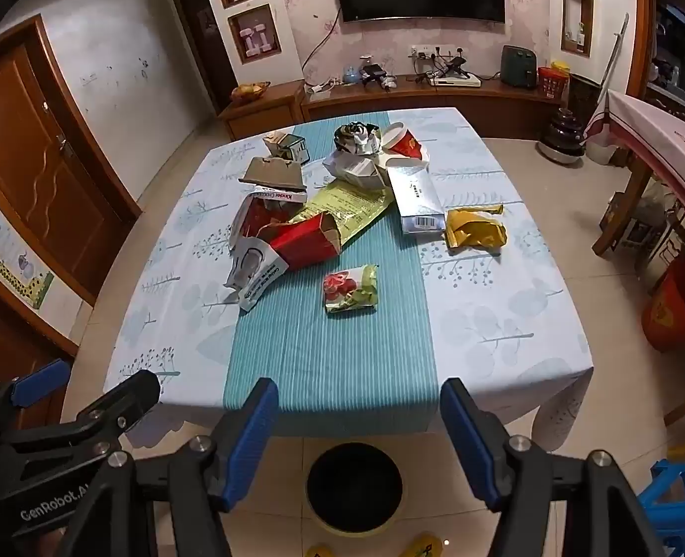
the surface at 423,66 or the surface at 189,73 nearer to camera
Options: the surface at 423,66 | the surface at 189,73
the surface at 423,66
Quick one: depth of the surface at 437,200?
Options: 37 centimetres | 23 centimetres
37 centimetres
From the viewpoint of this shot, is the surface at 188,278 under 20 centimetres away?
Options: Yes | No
No
